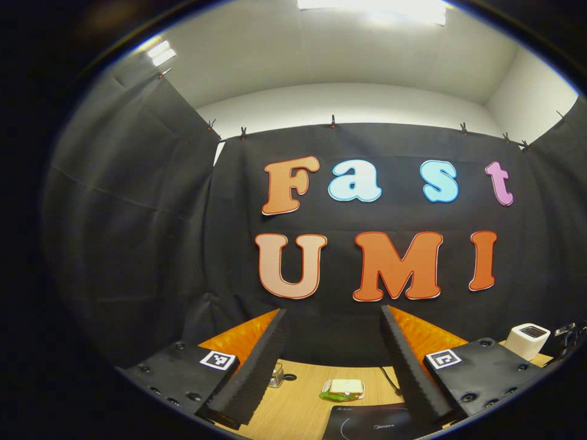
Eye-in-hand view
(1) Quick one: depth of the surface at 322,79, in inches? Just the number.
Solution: 50.3
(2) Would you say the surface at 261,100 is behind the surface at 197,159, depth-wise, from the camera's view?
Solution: yes
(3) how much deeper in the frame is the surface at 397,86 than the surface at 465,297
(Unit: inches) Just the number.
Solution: 28.6
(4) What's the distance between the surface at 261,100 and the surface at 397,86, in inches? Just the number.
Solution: 48.6
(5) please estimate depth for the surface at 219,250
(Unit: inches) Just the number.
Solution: 30.2
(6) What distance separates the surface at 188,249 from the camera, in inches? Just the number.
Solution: 27.9
